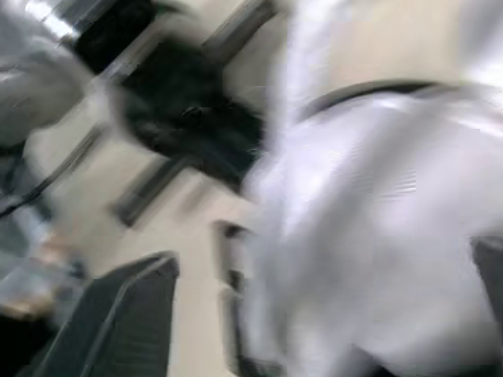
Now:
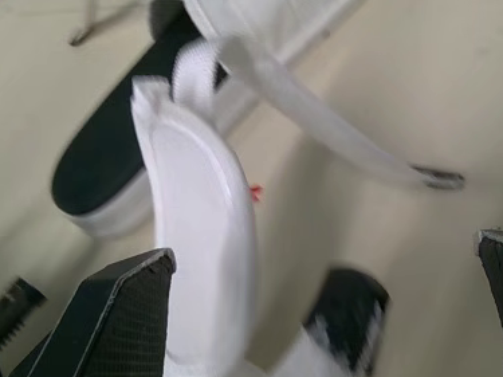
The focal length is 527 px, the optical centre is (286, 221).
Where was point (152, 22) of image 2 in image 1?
out of view
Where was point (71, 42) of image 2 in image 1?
out of view
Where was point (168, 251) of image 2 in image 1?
on the gripper
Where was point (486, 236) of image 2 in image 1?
on the gripper
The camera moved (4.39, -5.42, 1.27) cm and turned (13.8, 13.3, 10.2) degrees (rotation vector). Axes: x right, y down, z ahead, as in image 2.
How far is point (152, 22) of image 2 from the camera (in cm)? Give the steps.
In image 1: out of view, so can't triangulate
Estimated depth ≈ 30.3 cm
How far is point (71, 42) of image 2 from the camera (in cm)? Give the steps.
In image 1: out of view, so can't triangulate
Estimated depth ≈ 43.3 cm
